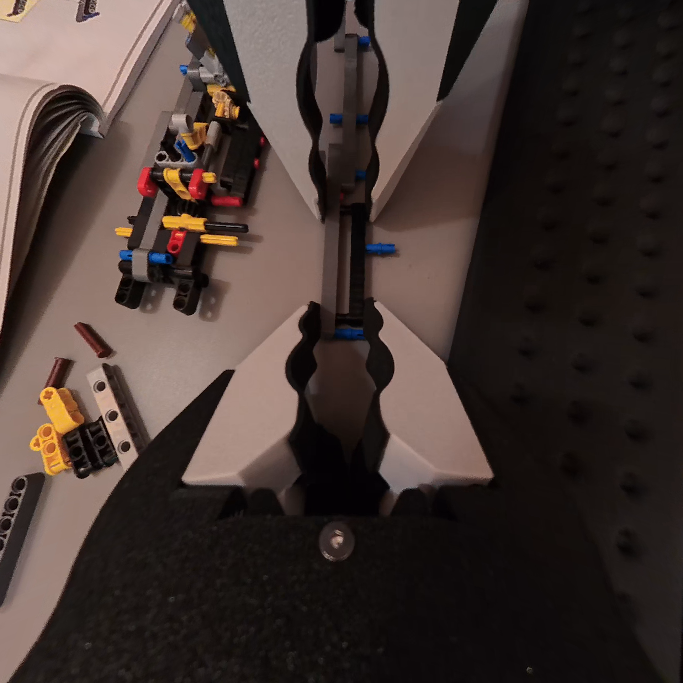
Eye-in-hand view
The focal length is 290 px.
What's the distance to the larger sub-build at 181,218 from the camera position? 15.3 centimetres or so.
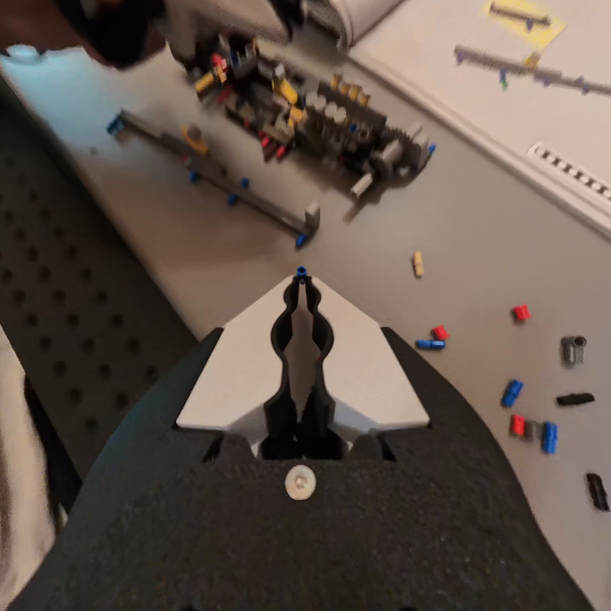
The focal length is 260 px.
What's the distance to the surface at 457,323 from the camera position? 16.3 centimetres or so.
